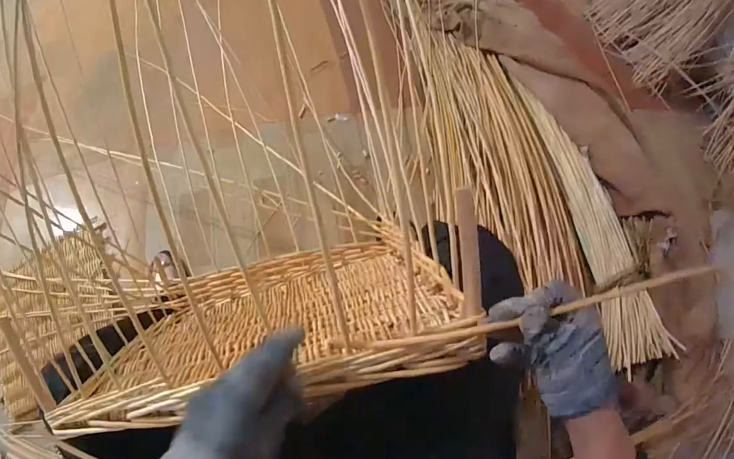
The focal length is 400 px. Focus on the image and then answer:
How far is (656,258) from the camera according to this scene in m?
0.74

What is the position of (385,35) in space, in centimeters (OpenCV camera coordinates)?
(7.3, -62.4, 116.3)

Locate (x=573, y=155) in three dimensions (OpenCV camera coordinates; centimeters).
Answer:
(55.4, -20.4, 94.2)

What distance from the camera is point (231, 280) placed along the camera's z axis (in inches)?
27.38

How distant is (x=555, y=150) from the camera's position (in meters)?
0.97

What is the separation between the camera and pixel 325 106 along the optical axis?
109.0cm

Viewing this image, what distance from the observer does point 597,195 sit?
34.89 inches

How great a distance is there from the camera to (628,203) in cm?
81.2

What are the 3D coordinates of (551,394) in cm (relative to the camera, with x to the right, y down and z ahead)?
(15.9, 13.3, 28.5)

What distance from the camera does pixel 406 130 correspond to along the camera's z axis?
1.04m

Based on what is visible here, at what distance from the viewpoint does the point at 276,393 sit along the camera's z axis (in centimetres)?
23.2

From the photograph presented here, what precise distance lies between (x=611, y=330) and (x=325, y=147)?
0.82 meters

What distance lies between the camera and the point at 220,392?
0.690 feet
